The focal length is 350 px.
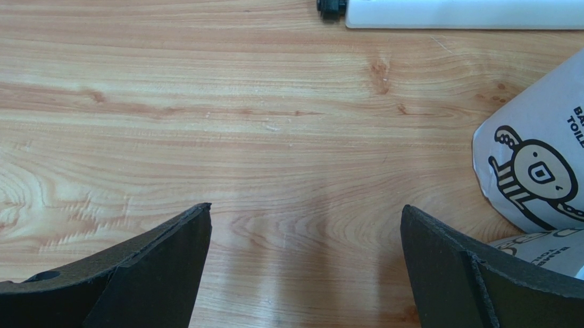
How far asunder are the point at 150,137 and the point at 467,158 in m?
0.23

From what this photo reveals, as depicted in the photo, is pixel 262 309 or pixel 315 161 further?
pixel 315 161

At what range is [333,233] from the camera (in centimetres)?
23.1

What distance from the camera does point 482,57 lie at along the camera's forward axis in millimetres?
257

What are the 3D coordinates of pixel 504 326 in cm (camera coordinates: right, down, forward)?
(4.6, 3.5, 7.1)

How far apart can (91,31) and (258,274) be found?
22.6 cm

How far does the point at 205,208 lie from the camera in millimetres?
142

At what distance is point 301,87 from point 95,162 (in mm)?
157

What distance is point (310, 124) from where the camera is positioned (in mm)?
250

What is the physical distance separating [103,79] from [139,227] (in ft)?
0.38

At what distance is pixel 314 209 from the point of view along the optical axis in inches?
9.27

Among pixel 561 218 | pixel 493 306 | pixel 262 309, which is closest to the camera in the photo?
pixel 493 306

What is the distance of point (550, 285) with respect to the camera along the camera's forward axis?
66 mm

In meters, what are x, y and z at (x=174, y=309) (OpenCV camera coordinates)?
(-0.036, 0.045, 0.107)

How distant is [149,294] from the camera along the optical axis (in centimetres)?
9.0

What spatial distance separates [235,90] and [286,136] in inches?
2.06

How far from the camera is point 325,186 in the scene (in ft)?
0.78

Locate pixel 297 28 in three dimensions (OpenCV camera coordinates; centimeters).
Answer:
(0.4, -10.5, 26.8)

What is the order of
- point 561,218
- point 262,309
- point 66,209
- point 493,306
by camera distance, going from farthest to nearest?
point 66,209
point 262,309
point 561,218
point 493,306

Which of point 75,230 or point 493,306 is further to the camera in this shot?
point 75,230

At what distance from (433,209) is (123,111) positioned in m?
0.23

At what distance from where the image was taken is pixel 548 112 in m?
0.16
